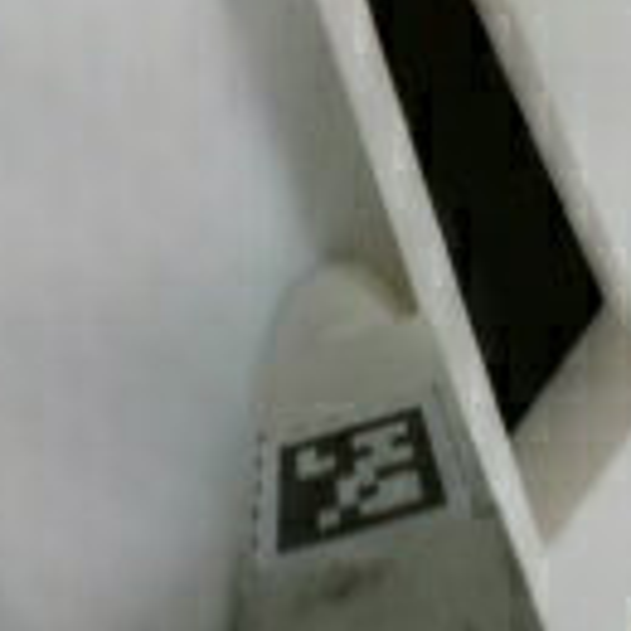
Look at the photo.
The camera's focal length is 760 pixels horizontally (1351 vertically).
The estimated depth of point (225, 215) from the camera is 5.9 inches.
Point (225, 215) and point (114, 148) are 0.8 inches apart.
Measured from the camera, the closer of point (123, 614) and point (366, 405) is point (366, 405).
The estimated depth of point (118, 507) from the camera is 6.2 inches.
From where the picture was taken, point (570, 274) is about 6.1 inches away.
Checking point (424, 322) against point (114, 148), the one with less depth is point (424, 322).
